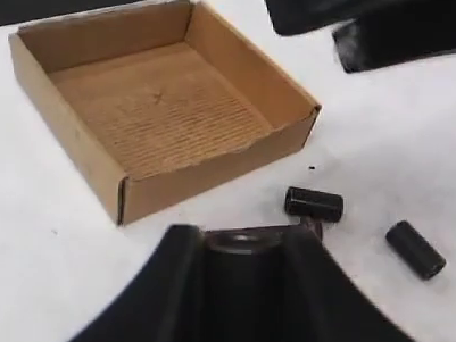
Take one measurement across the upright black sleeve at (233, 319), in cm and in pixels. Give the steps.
Physical size ≈ 1.5 cm
Edge pixels: (200, 317), (282, 322)
Size in pixels = sqrt((282 - 200)^2 + (322 - 317)^2) = 82 px
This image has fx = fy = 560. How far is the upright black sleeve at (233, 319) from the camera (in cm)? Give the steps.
Distance from the camera = focal length * physical size / size in pixels = 560 * 1.5 / 82 = 10.2 cm
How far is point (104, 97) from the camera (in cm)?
43.2
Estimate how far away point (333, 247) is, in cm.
36.2
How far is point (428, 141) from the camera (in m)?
0.48
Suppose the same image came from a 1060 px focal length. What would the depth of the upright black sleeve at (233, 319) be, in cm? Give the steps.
Distance from the camera = focal length * physical size / size in pixels = 1060 * 1.5 / 82 = 19.4 cm
